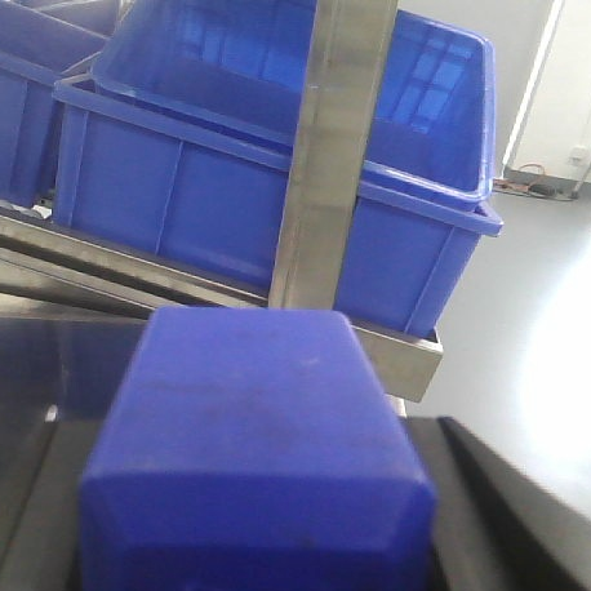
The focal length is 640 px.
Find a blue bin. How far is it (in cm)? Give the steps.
Pixel: (257, 487)
Edges: (88, 463), (420, 463)
Apparent size = 420 - 88 = 332 px
Actual size ~ 3.9 cm
Depth = focal length * actual size / apparent size = 640 * 3.9 / 332 = 7.5 cm
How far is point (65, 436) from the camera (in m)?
0.098
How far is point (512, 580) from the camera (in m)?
0.076
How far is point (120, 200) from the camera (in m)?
0.705
